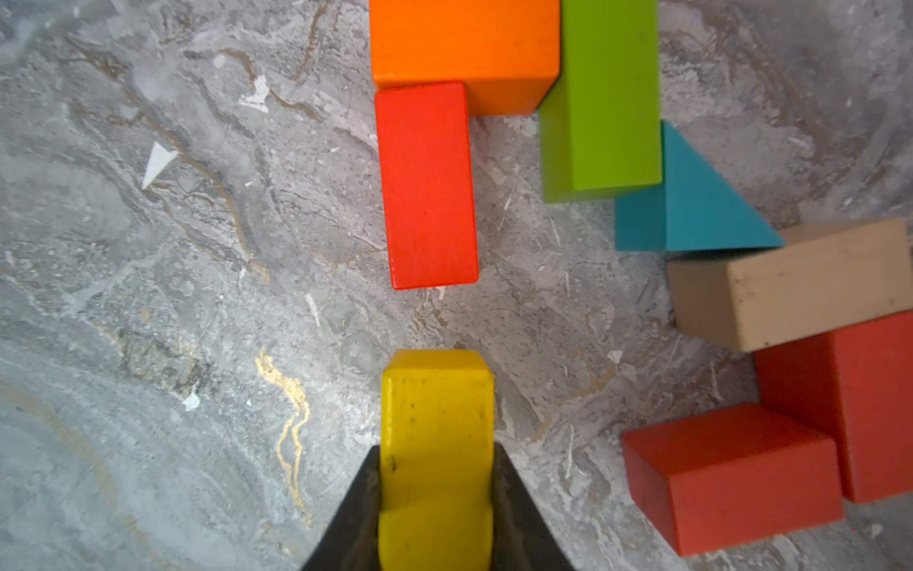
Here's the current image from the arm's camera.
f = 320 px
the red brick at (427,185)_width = 29 mm
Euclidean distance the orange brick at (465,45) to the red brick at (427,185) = 42 mm
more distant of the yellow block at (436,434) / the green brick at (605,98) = the green brick
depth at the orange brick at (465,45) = 101 mm
